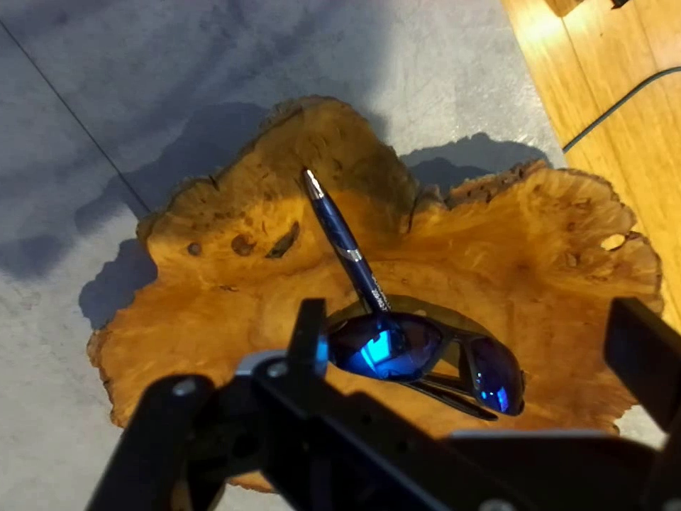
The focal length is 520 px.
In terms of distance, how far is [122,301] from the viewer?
1.058 ft

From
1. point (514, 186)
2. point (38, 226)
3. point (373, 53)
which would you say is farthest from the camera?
point (38, 226)

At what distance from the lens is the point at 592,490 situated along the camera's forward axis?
8.0 cm

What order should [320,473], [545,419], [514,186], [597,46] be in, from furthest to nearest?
[597,46], [545,419], [514,186], [320,473]

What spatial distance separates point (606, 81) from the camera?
42.86 inches

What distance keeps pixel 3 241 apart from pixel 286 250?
0.162 meters

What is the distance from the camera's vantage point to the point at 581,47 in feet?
3.485

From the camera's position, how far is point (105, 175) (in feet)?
0.968

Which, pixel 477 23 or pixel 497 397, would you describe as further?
pixel 497 397

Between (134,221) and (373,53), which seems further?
(134,221)

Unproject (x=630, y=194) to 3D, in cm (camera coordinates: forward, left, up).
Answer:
(119.0, -68.4, 14.3)

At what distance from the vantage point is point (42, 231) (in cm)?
30.5

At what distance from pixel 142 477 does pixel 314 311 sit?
67mm

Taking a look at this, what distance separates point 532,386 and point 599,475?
26.5cm

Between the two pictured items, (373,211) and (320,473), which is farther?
(373,211)

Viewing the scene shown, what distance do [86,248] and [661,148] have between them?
4.074 ft

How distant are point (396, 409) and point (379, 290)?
88 mm

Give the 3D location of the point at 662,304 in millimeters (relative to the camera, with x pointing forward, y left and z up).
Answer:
(282, -180, -28)

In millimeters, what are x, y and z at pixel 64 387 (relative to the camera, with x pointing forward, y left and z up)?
(339, 174, -84)

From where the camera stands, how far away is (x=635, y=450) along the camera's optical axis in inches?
3.50

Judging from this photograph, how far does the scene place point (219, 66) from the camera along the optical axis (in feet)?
0.911

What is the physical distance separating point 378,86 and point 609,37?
3.324ft

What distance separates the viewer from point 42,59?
0.892ft
